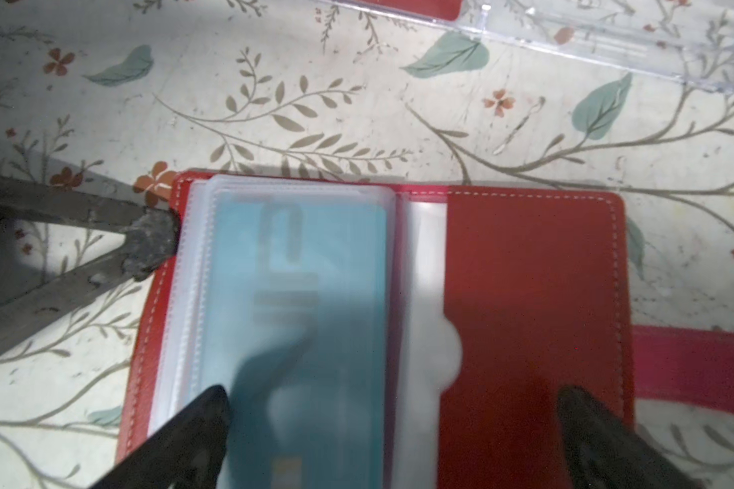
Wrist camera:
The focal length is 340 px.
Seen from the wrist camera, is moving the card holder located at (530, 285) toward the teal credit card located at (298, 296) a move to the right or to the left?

Left.

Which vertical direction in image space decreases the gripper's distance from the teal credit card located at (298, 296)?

Up.

